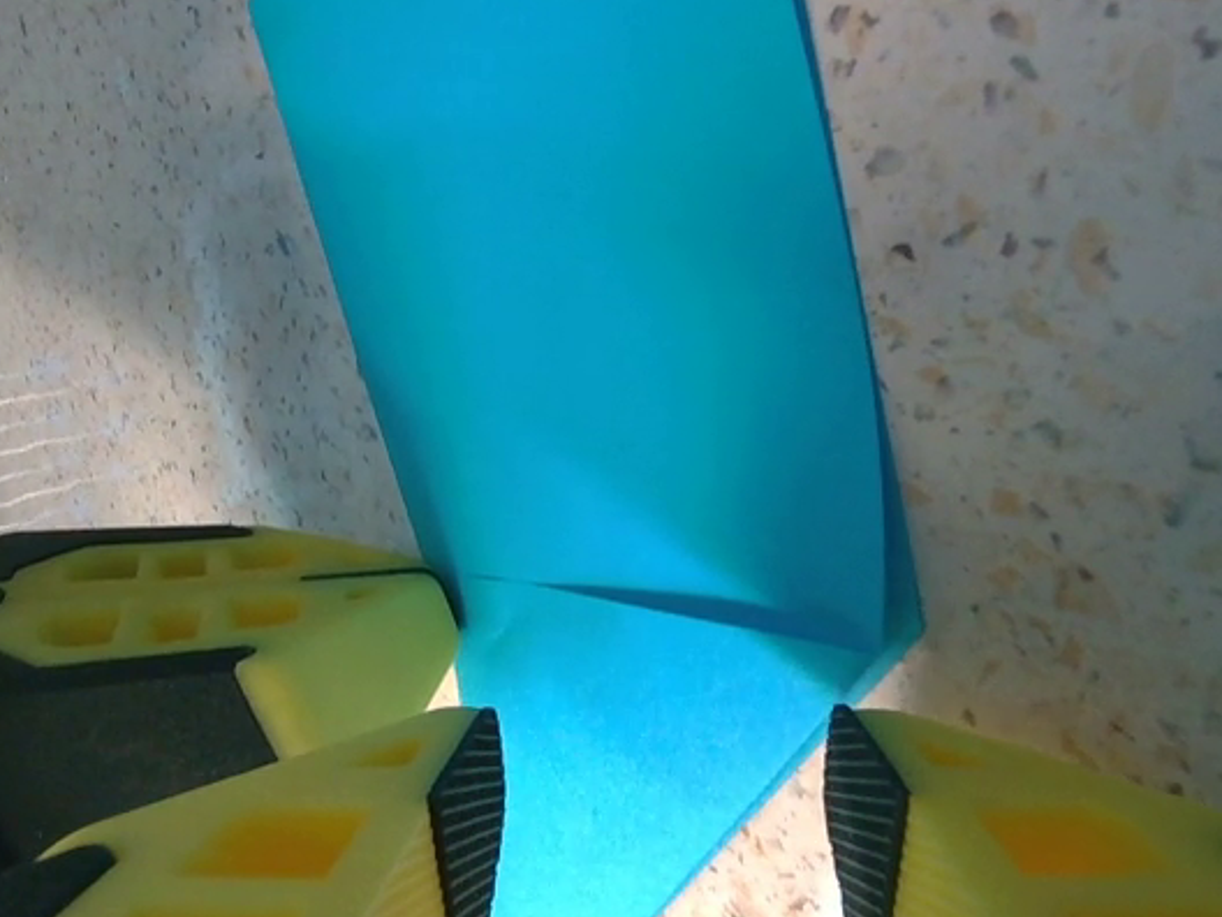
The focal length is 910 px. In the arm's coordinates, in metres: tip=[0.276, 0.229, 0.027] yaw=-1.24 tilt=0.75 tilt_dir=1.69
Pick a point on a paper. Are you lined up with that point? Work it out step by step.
Paper: pixel (605, 267)
Where the gripper would land if lowered straight down: (778, 667)
Offset right in the image ≈ -0.026 m
Offset up in the image ≈ 0.044 m
Image right, in the arm's axes = (cos(yaw), sin(yaw)) = (cos(-1.24), sin(-1.24)) = (0.325, -0.946)
Image up, in the arm's axes = (-sin(yaw), cos(yaw)) = (0.946, 0.325)
Move = offset right * image right + offset up * image up = -0.026 * (0.325, -0.946) + 0.044 * (0.946, 0.325) = (0.033, 0.039) m
Goal = tip + move = (0.276, 0.229) + (0.033, 0.039) = (0.309, 0.268) m
Length of the move = sqrt(0.033^2 + 0.039^2) = 0.051 m
Lined up (within 0.02 m)? 0.051 >= 0.02, so no
